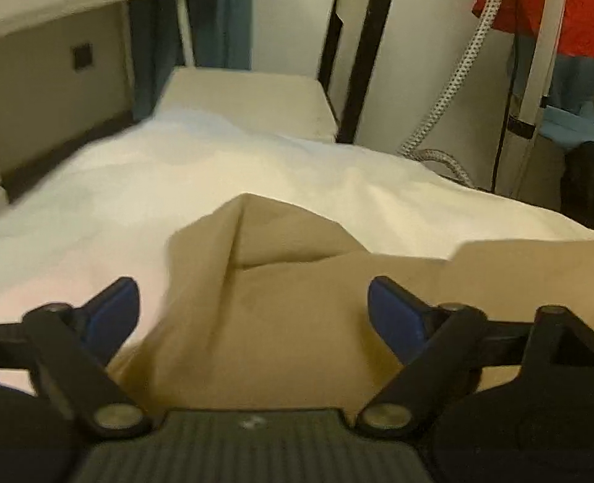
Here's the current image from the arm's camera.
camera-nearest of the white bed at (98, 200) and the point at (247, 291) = point at (247, 291)
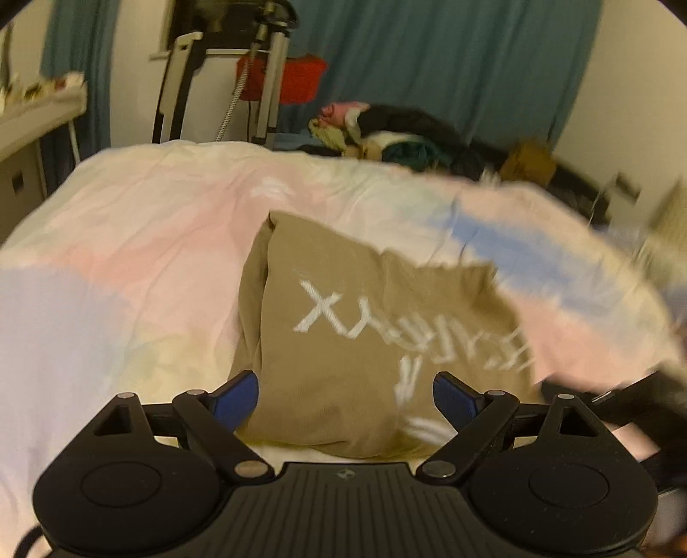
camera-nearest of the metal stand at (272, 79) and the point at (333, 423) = point at (333, 423)
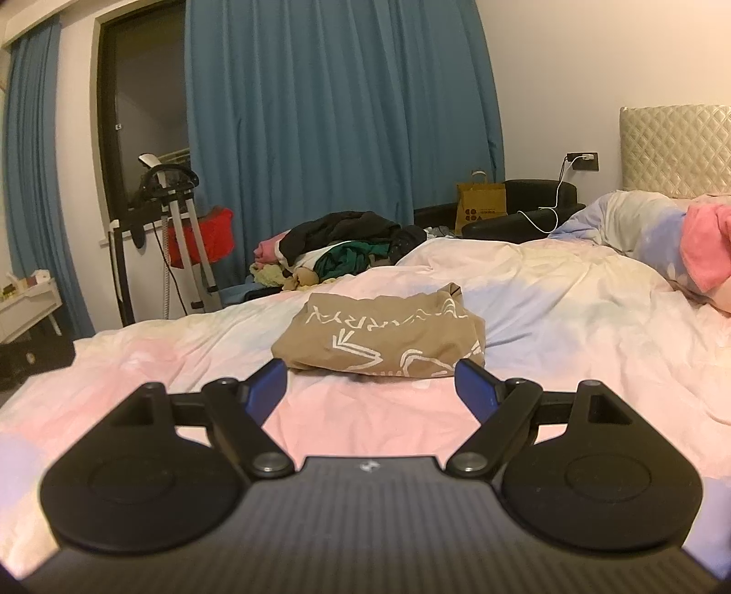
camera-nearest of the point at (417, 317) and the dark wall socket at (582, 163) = point at (417, 317)
